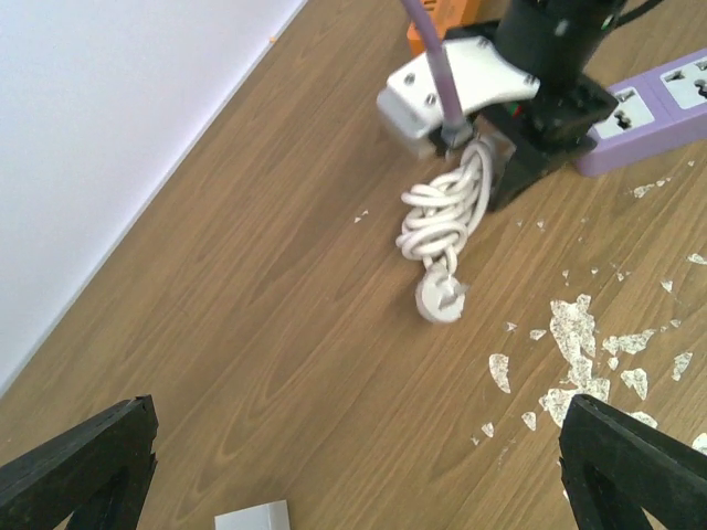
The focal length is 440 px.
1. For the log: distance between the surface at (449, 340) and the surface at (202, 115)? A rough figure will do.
roughly 42 cm
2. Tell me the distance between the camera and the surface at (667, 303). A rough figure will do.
roughly 27 cm
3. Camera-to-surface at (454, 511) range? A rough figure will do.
roughly 28 cm
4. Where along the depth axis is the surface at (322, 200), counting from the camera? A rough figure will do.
roughly 41 cm
